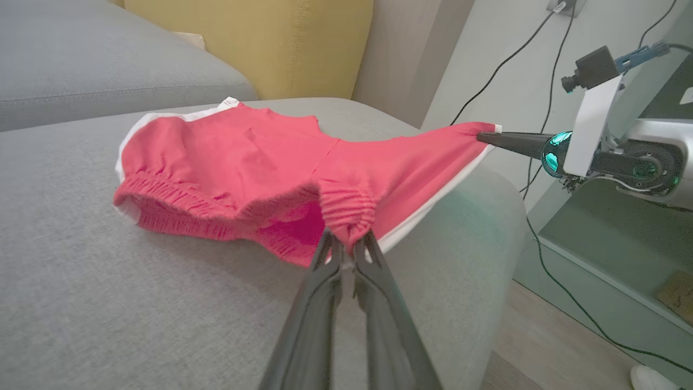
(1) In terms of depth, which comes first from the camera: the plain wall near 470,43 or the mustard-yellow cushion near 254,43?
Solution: the mustard-yellow cushion
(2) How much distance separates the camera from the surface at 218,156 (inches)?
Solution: 9.7 inches
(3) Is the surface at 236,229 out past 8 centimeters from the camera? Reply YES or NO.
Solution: YES
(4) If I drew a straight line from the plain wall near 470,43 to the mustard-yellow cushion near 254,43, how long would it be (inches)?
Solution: 27.4 inches
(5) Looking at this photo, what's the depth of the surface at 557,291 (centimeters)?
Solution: 82.3 centimeters
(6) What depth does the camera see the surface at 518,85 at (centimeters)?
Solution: 83.8 centimeters
